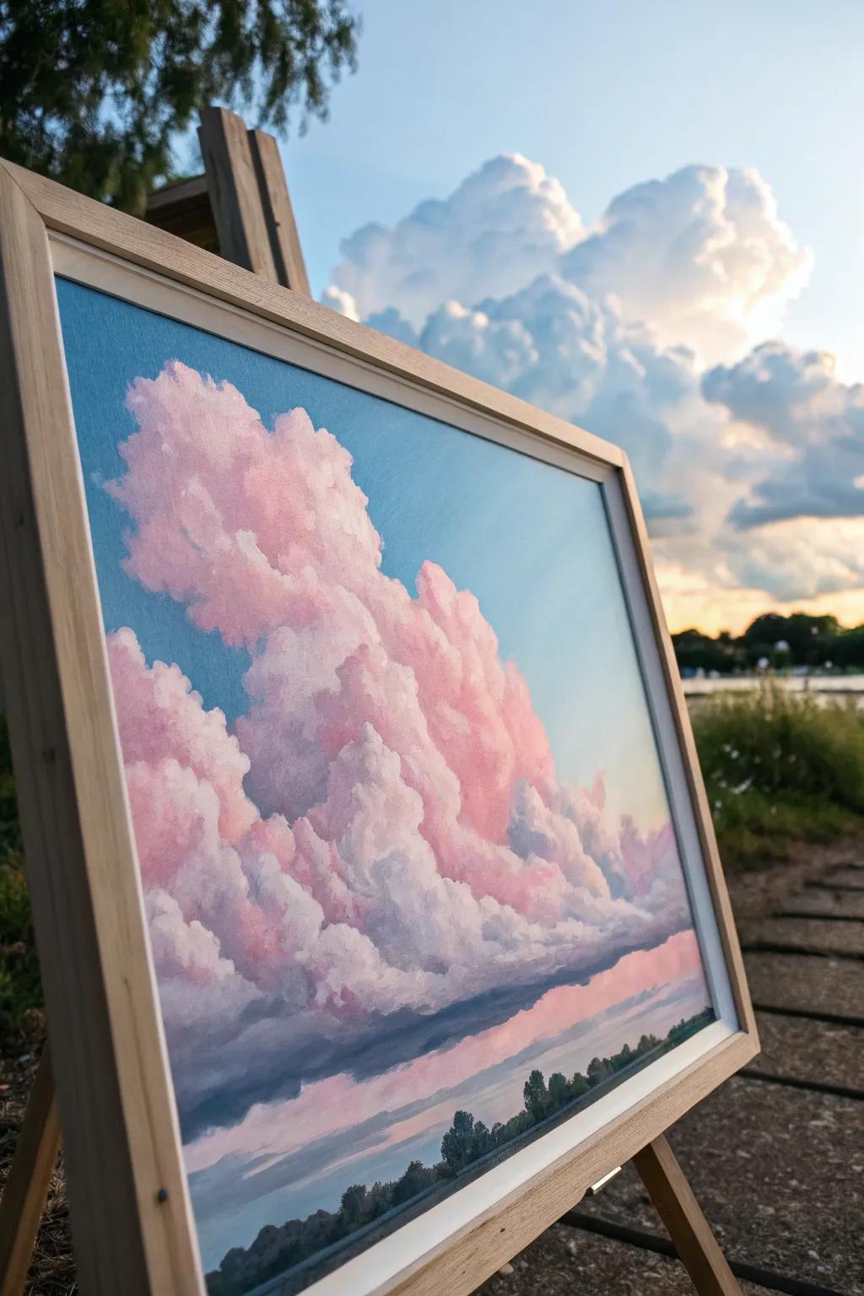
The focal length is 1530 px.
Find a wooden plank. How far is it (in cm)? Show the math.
Pixel: (689, 766)
Endpoints: (627, 461), (757, 1051)
Span in the image = √((757 - 627)² + (1051 - 461)²) = 604 px
Actual span ≈ 53.0 cm
Distance = focal length × actual span / span in the image = 1530 × 53.0 / 604 = 134.3 cm
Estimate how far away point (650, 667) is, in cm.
134.7
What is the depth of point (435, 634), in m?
1.090
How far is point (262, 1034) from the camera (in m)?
0.907
